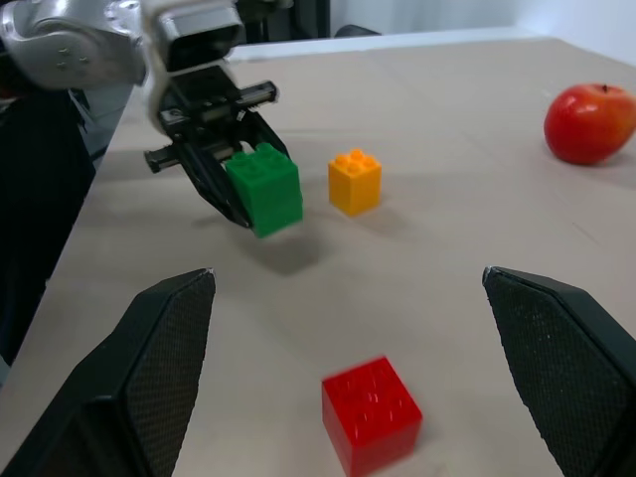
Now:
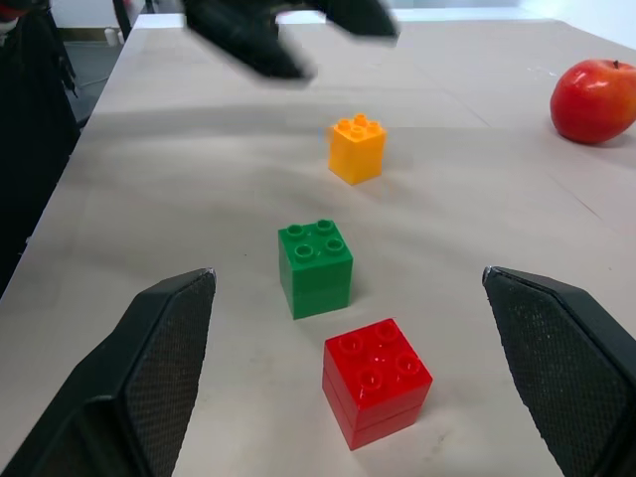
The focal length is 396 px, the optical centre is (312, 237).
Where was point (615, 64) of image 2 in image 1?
[604, 88]
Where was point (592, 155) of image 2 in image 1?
[587, 177]
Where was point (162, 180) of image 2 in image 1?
[170, 218]
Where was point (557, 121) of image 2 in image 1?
[552, 144]
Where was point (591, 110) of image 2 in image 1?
[583, 134]
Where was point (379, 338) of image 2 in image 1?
[372, 378]
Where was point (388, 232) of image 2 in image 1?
[385, 263]
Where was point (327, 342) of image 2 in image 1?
[323, 382]
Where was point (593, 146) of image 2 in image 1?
[589, 167]
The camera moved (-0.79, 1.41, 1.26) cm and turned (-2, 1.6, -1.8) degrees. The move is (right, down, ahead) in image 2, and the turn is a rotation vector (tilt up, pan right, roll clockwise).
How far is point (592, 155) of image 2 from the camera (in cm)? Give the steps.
Match in image 1: (587, 177)
Lens distortion: small
Without the rotation = (587, 177) rotated by (2, -1.6, 1.8) degrees = (574, 172)
Parallax in x = 574 - 592 = -18 px
Pixels from centre = 574 - 312 = 262 px
Depth = (focal length * move right - pixels from centre * move ahead) / parallax = (396 * (-0.79) - 262 * 1.26) / (-18) = (-312.84 - 330.12) / (-18) = -642.96 / (-18) = 35.7 cm
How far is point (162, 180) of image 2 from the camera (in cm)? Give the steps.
Match in image 1: (170, 218)
Lens distortion: small
Without the rotation = (170, 218) rotated by (2, -1.6, 1.8) degrees = (158, 199)
Parallax in y = 199 - 180 = 19 px
Pixels from centre = 199 - 237 = -38 px
Depth = (focal length * move down - pixels from centre * move ahead) / parallax = (396 * 1.41 - (-38) * 1.26) / 19 = (558.36 - (-47.88)) / 19 = 606.24 / 19 = 31.9 cm
